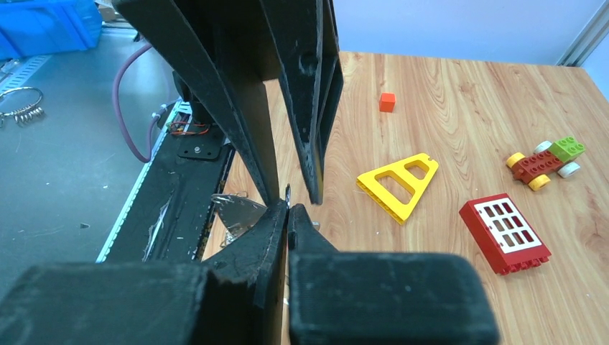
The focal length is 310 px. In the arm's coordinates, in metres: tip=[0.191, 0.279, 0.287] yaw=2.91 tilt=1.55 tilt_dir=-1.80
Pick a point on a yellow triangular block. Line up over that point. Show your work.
Yellow triangular block: pixel (396, 170)
Where the gripper would land: (287, 328)
Gap right in the picture ≈ 0.165 m
Gap up in the picture ≈ 0.224 m
Picture right, in the arm's axes = (cos(yaw), sin(yaw)) = (cos(2.91), sin(2.91)) = (-0.973, 0.230)
Picture up, in the arm's axes = (-sin(yaw), cos(yaw)) = (-0.230, -0.973)
Move = gap right * picture right + gap up * picture up = 0.165 * (-0.973, 0.230) + 0.224 * (-0.230, -0.973) = (-0.212, -0.180) m
Goal = tip + move = (0.191, 0.279) + (-0.212, -0.180) = (-0.021, 0.099) m
Length of the move = sqrt((-0.212)^2 + (-0.180)^2) = 0.278 m
Already lined up (within 0.02 m)? 0.278 >= 0.02, so no
